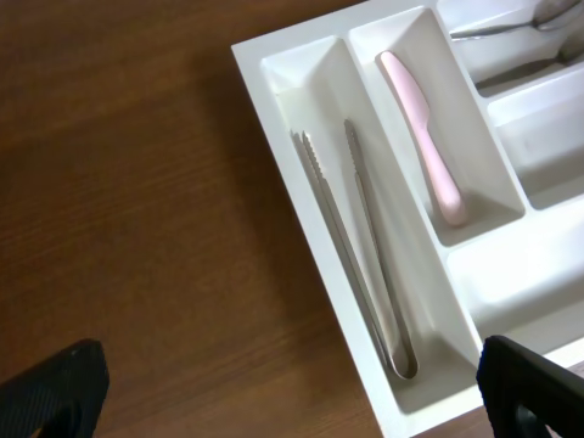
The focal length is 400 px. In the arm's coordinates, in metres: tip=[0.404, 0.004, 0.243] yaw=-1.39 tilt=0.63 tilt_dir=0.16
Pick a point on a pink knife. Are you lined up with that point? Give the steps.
Pink knife: pixel (406, 89)
Where the gripper would land if it went straight down: (290, 307)
Offset right in the picture ≈ 0.108 m
Offset up in the picture ≈ 0.202 m
Picture right, in the arm's axes = (cos(yaw), sin(yaw)) = (cos(-1.39), sin(-1.39)) = (0.180, -0.984)
Picture up, in the arm's axes = (-sin(yaw), cos(yaw)) = (0.984, 0.180)
Move = offset right * picture right + offset up * picture up = 0.108 * (0.180, -0.984) + 0.202 * (0.984, 0.180) = (0.218, -0.070) m
Goal = tip + move = (0.404, 0.004) + (0.218, -0.070) = (0.622, -0.066) m
Length of the move = sqrt(0.218^2 + (-0.070)^2) = 0.229 m
Lined up (within 0.02 m)? 0.229 >= 0.02, so no
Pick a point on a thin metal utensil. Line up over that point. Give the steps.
Thin metal utensil: pixel (336, 220)
Where the gripper would land if it went straight down: (290, 307)
Offset right in the picture ≈ 0.041 m
Offset up in the picture ≈ 0.077 m
Picture right, in the arm's axes = (cos(yaw), sin(yaw)) = (cos(-1.39), sin(-1.39)) = (0.180, -0.984)
Picture up, in the arm's axes = (-sin(yaw), cos(yaw)) = (0.984, 0.180)
Move = offset right * picture right + offset up * picture up = 0.041 * (0.180, -0.984) + 0.077 * (0.984, 0.180) = (0.083, -0.026) m
Goal = tip + move = (0.404, 0.004) + (0.083, -0.026) = (0.487, -0.022) m
Length of the move = sqrt(0.083^2 + (-0.026)^2) = 0.087 m
Lined up before moving (within 0.02 m)? 0.087 >= 0.02, so no
